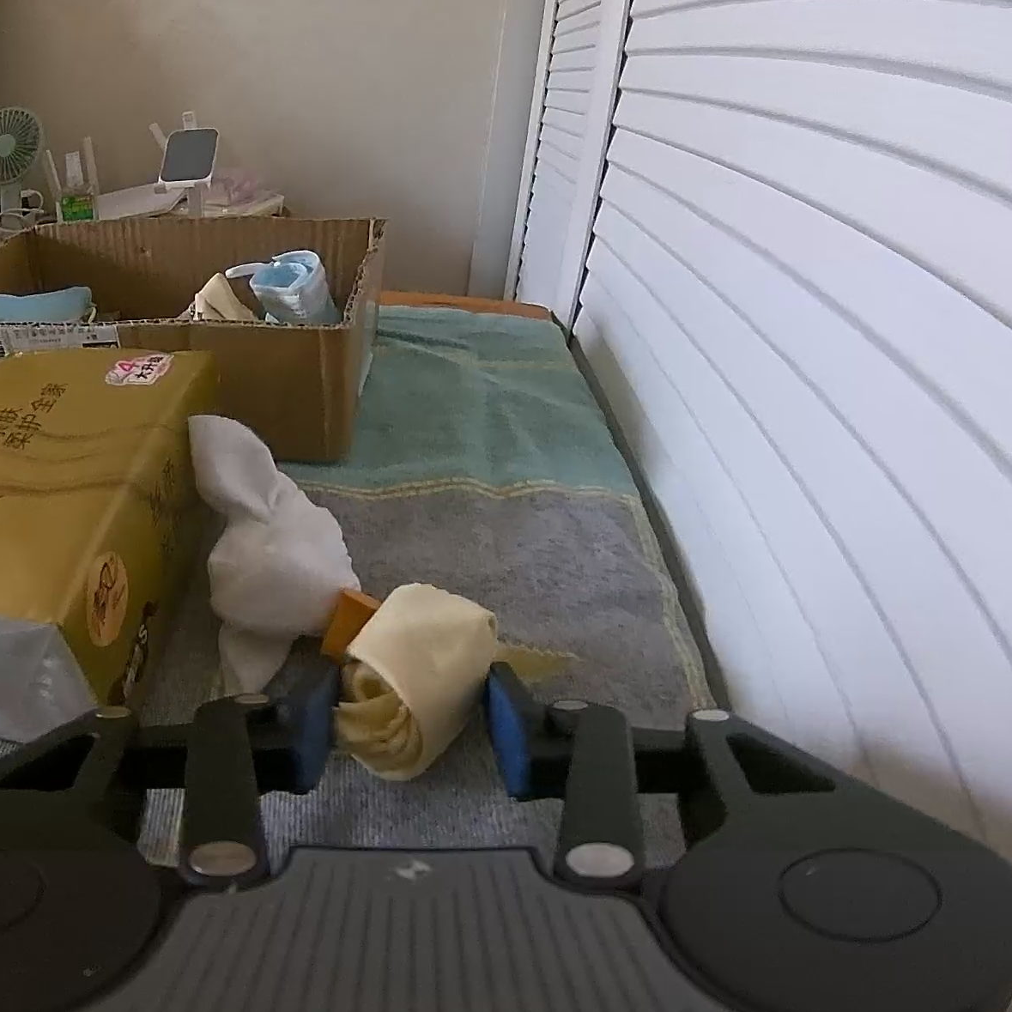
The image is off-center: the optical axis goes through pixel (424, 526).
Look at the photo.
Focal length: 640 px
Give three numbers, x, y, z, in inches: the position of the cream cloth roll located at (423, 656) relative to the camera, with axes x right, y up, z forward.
(0.1, -1.1, 5.4)
